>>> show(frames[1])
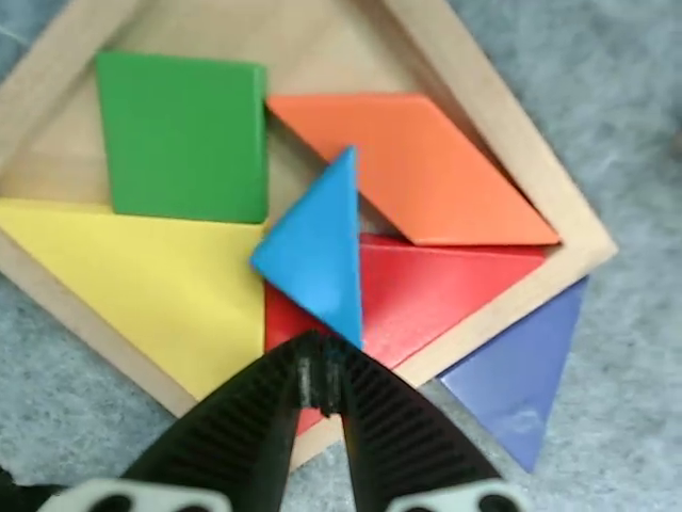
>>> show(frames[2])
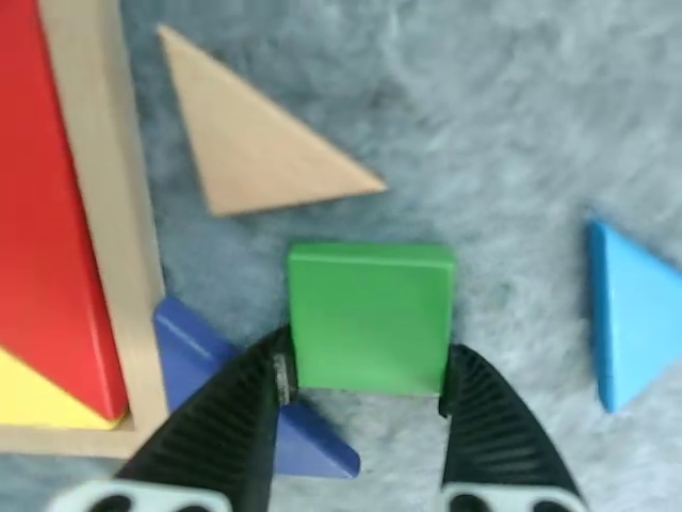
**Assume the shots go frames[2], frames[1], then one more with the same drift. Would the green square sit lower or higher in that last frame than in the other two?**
higher

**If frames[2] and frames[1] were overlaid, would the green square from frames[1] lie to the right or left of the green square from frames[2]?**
left

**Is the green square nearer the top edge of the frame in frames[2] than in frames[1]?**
no

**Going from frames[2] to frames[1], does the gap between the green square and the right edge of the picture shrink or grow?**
grow

